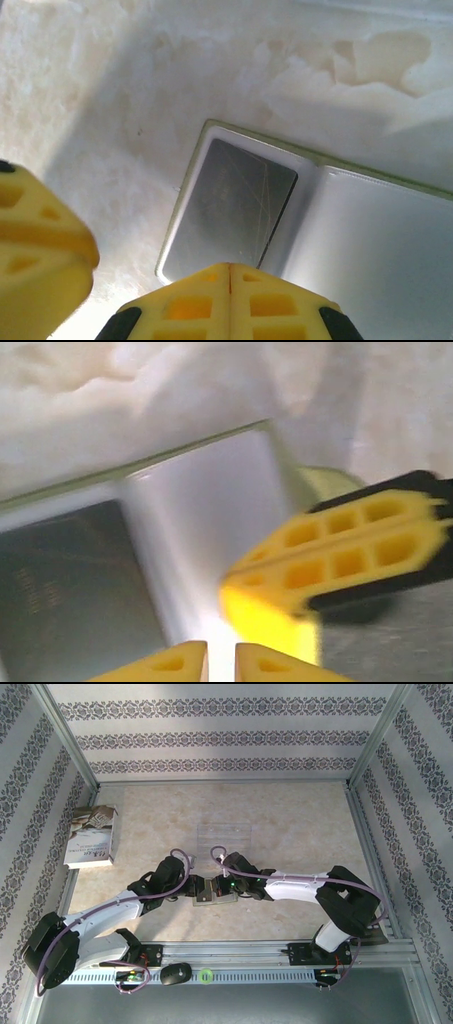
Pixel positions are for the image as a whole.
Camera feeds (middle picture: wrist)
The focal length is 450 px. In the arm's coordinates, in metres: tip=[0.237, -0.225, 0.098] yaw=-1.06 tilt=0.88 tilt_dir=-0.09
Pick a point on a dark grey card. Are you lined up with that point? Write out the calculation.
Dark grey card: at (56, 595)
Where the gripper would land if it went straight down: (89, 639)
Offset right in the image ≈ -0.014 m
Offset up in the image ≈ 0.015 m
Image right, in the arm's axes = (cos(yaw), sin(yaw)) = (cos(-1.06), sin(-1.06)) = (0.489, -0.872)
Image up, in the arm's axes = (-sin(yaw), cos(yaw)) = (0.872, 0.489)
Move = offset right × image right + offset up × image up = -0.014 × (0.489, -0.872) + 0.015 × (0.872, 0.489) = (0.006, 0.020) m
Goal = tip + move = (0.237, -0.225) + (0.006, 0.020) = (0.243, -0.205) m
Length of the move = √(0.006² + 0.020²) = 0.021 m
Lined up (within 0.02 m)? 0.021 ≥ 0.02, so no
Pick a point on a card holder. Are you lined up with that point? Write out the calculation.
Card holder: at (203, 492)
Where the gripper would land if it went straight down: (89, 639)
Offset right in the image ≈ 0.045 m
Offset up in the image ≈ 0.061 m
Image right, in the arm's axes = (cos(yaw), sin(yaw)) = (cos(-1.06), sin(-1.06)) = (0.489, -0.872)
Image up, in the arm's axes = (-sin(yaw), cos(yaw)) = (0.872, 0.489)
Move = offset right × image right + offset up × image up = 0.045 × (0.489, -0.872) + 0.061 × (0.872, 0.489) = (0.075, -0.009) m
Goal = tip + move = (0.237, -0.225) + (0.075, -0.009) = (0.312, -0.234) m
Length of the move = √(0.075² + (-0.009)²) = 0.076 m
Lined up (within 0.02 m)? 0.076 ≥ 0.02, so no
